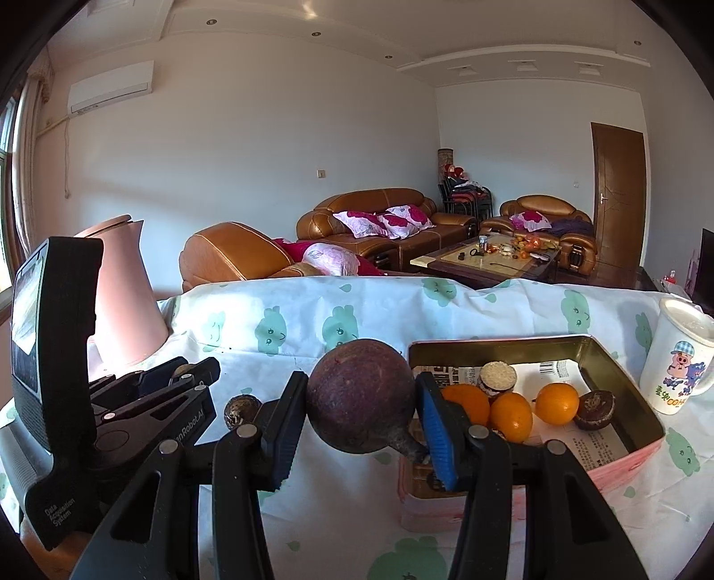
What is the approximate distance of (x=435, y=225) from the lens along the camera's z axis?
3.20 meters

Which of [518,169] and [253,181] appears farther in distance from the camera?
[518,169]

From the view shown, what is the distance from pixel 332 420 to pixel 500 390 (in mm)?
156

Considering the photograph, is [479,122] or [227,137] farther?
[479,122]

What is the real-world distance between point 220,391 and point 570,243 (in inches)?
132.63

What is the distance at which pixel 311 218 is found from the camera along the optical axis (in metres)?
2.53

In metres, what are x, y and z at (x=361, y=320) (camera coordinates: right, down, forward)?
(0.001, 0.015, 0.306)

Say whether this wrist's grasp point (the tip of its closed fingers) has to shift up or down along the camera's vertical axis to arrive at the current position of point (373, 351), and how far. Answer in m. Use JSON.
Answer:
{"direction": "up", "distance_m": 0.019}

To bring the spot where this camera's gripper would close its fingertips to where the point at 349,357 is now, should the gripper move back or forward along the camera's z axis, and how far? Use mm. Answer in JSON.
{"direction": "back", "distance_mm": 26}

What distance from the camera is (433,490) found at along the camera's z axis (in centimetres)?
14.7

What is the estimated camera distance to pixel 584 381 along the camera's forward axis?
0.675 feet

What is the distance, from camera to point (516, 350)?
0.750 feet

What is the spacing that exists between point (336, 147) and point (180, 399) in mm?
3170

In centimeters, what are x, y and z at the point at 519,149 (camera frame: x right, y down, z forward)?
(239.1, -238.0, 310.8)

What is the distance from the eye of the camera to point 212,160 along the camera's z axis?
73.45 inches

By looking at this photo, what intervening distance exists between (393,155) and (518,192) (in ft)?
6.48

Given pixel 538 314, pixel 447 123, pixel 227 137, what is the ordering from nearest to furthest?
pixel 538 314, pixel 227 137, pixel 447 123

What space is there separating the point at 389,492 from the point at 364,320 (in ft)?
0.62

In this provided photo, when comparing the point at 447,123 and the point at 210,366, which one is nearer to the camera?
the point at 210,366

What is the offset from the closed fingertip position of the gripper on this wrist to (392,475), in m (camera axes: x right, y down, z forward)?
(0.021, 0.081, 0.036)

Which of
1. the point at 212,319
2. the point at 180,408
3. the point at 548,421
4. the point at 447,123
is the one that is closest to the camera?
the point at 180,408

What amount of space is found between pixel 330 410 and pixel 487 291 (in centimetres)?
25.9

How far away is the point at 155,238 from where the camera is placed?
1.71m

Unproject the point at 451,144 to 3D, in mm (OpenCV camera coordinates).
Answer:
(1522, -2726, 3819)

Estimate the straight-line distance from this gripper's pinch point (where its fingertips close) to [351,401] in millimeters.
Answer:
34

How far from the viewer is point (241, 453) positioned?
62 mm

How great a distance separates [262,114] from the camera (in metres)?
2.02
